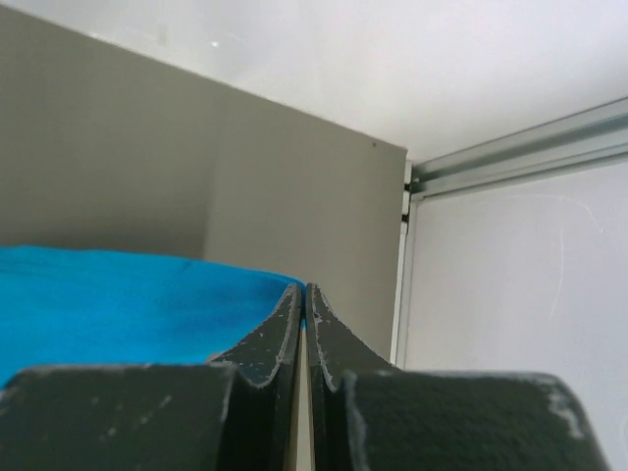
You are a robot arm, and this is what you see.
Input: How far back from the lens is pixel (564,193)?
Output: roughly 275mm
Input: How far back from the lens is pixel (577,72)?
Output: roughly 211mm
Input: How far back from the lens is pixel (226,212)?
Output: roughly 254mm
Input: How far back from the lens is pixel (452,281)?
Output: roughly 348mm
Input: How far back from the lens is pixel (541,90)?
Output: roughly 232mm
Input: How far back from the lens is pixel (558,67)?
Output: roughly 208mm
